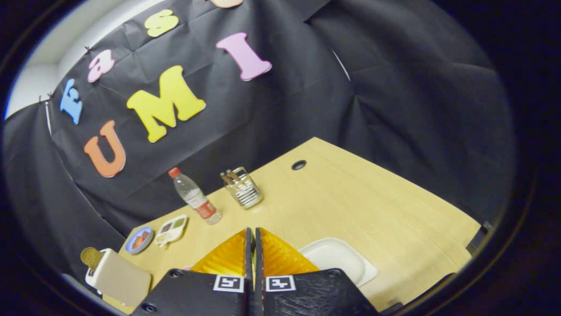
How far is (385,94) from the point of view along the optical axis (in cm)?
63.5

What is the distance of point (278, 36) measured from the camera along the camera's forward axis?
2.195ft

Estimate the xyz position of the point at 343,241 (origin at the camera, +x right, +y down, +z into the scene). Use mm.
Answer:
(119, 172, 264)

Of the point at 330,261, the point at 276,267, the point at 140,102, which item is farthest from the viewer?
the point at 140,102

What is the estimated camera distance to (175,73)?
2.055ft

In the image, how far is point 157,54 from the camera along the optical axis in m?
0.549

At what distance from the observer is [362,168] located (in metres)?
0.438

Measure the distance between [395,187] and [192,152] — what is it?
819mm

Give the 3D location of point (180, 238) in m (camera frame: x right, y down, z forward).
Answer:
(-0.341, 0.334, 0.467)

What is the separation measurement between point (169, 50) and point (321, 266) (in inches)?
43.00

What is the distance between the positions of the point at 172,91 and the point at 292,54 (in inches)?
25.16

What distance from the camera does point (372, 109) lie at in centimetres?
77.9

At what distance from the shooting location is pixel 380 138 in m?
0.856

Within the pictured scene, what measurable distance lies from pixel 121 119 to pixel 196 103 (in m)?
0.464

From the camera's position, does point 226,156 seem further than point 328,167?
Yes

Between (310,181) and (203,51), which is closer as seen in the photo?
(310,181)

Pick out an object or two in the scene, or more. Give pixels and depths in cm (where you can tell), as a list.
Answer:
- white tray (339, 260): 21.9 cm
- wire holder (241, 187)
- wooden table (368, 209): 30.5 cm
- cream toaster (120, 281)
- red cap (174, 172): 42.2 cm
- white divided dish (171, 230): 50.3 cm

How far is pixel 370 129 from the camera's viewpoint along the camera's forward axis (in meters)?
0.895
